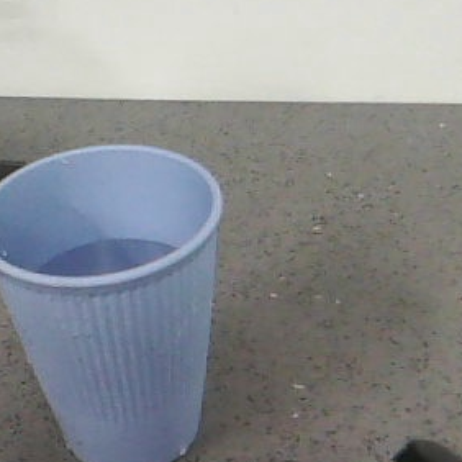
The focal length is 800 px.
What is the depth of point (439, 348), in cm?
35.0
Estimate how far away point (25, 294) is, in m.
0.243
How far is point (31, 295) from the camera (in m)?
0.242
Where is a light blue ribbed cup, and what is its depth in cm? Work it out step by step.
Position in the image: (76, 230)
Edges: (68, 150), (196, 434)
Apparent size = √((196 − 68)² + (434 − 150)²) = 312 px
Physical size ≈ 11.9 cm
Depth = focal length × physical size ÷ apparent size = 800 × 11.9 ÷ 312 = 30.5 cm
